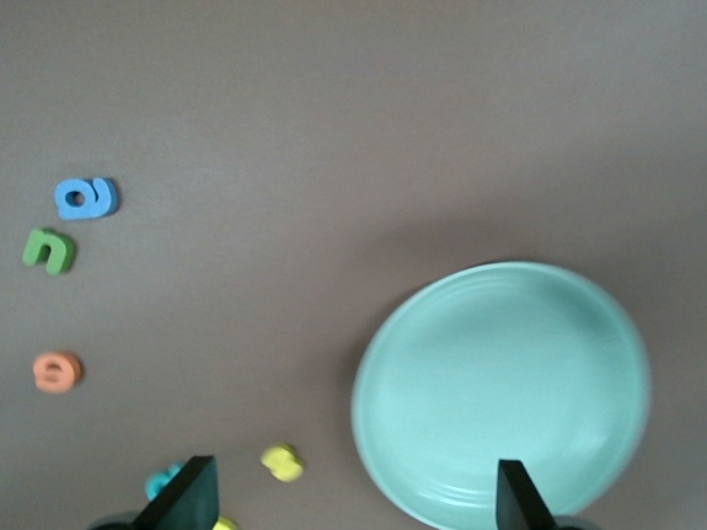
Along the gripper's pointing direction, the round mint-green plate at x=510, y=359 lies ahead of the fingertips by 0.171 m.
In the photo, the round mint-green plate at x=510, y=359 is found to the right of the gripper.
